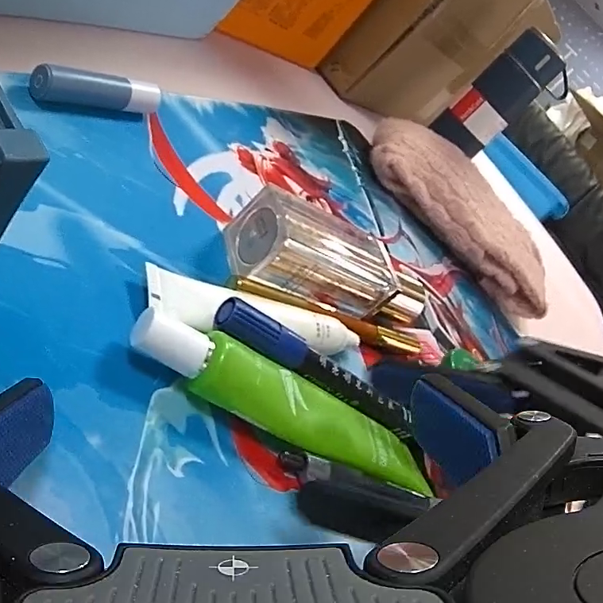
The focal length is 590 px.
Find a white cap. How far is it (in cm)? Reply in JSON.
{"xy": [165, 338], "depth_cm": 19.7}
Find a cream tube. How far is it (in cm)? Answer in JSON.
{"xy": [187, 299], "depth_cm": 22.0}
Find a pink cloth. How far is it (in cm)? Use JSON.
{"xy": [417, 167], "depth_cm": 52.1}
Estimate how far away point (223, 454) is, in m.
0.20
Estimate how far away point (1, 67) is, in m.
0.27
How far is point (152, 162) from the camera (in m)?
0.30
